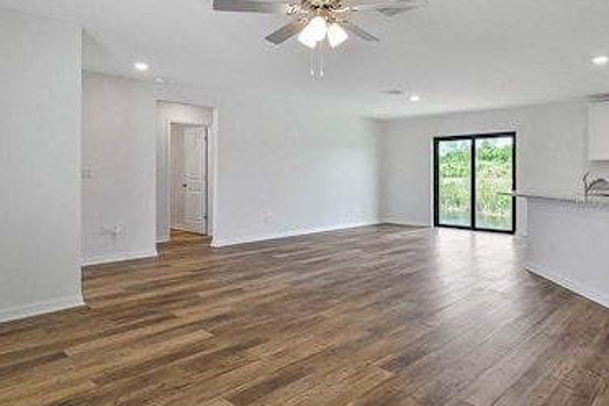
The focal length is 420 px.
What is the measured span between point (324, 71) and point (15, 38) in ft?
10.3

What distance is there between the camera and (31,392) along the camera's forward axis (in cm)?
248

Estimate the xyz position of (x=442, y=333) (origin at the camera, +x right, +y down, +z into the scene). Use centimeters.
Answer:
(105, 96, 310)

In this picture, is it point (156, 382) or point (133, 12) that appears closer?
point (156, 382)

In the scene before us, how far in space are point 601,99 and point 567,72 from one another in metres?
2.20

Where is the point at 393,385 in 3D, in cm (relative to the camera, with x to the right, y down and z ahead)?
(52, 102, 239)

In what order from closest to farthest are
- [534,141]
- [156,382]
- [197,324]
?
[156,382]
[197,324]
[534,141]

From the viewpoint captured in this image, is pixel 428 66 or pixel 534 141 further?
pixel 534 141

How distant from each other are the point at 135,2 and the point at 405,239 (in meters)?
5.74

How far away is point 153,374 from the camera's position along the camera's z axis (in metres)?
2.64

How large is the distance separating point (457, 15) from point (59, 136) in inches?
139

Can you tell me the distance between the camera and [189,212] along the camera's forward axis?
28.3 feet

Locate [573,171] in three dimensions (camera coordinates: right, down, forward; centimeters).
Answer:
(480, -58, 703)

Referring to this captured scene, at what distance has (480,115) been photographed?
27.1 ft

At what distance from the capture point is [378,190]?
9.97 m

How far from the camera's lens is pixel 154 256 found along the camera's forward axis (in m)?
6.28

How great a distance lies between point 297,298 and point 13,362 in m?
2.15

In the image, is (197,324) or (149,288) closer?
(197,324)

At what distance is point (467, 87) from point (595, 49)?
2.03 m

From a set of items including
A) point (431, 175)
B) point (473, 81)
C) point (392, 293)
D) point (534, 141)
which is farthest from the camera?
point (431, 175)

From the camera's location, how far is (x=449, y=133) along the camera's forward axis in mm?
8772

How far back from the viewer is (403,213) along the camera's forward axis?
32.1ft

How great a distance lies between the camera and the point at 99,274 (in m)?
5.22
